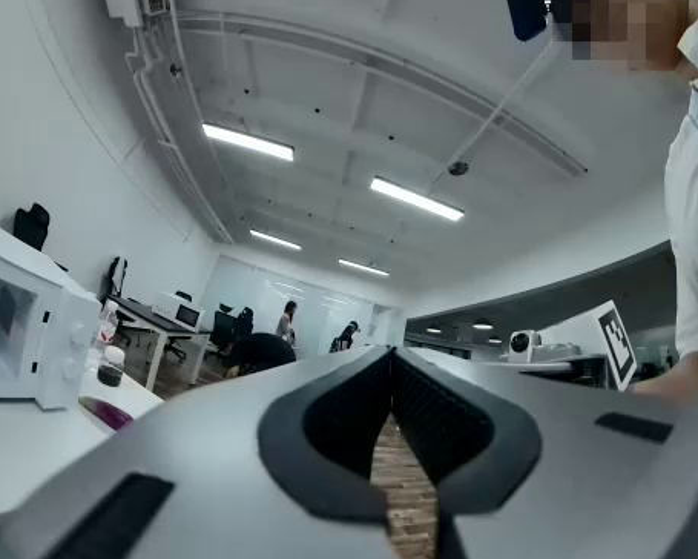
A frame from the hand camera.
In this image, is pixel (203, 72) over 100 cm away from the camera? Yes
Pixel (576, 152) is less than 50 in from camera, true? No
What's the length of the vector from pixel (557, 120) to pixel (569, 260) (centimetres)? Best guess: 164.5 cm.
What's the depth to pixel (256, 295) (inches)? Its depth is about 221.4 in.
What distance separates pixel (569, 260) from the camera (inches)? I'd estimate 79.6 in.
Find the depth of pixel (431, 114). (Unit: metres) Its depth is about 2.104 m.
